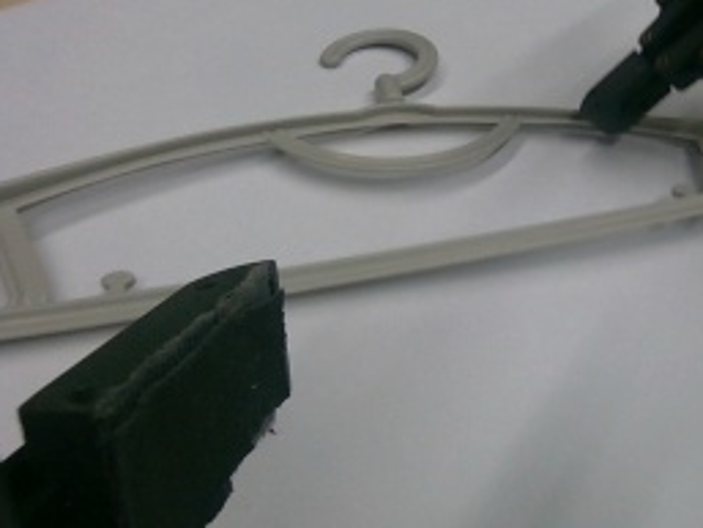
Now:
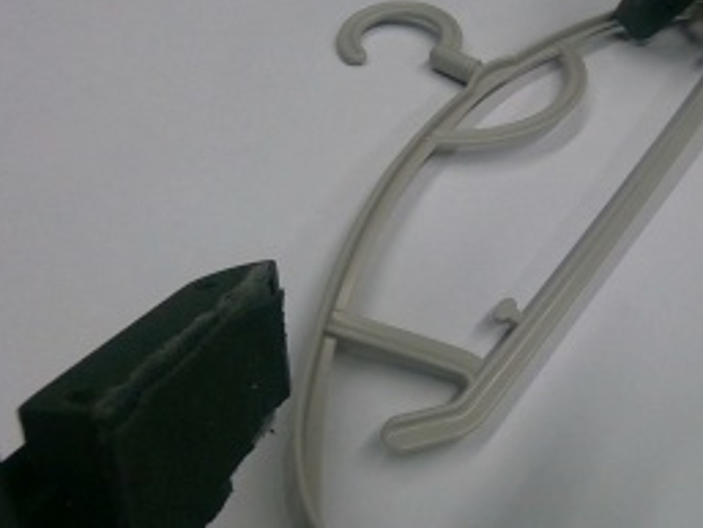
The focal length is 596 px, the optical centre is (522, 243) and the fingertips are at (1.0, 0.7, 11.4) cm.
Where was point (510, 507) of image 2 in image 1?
[497, 512]
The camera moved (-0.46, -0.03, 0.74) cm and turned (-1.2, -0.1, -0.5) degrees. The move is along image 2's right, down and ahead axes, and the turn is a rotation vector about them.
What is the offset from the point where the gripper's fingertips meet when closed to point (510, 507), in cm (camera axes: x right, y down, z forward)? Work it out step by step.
Same point in image 1: (497, 512)
Lens distortion: small
Without the rotation = (497, 512) rotated by (1.2, 0.1, 0.5) degrees = (496, 497)
Shift in x = 496 − 510 = -14 px
Pixels from centre = 496 − 522 = -26 px
Depth = (focal length × move right − pixels from centre × move ahead) ÷ shift = (596 × (-0.46) − (-26) × 0.74) ÷ (-14) = (-274.16 − (-19.24)) ÷ (-14) = -254.92 ÷ (-14) = 18.2 cm
Right of the camera = (x − centre x) × depth ÷ focal length = (510 − 522) × 18.2 ÷ 596 = -0.4 cm
Down from the camera = (y − centre y) × depth ÷ focal length = (507 − 243) × 18.2 ÷ 596 = 8.1 cm
Offset = (right, down, depth) − fingertips = (-0.4, 8.1, 18.2) − (1.0, 0.7, 11.4) = (-1.4, 7.4, 6.8) cm
Between the fingers? no
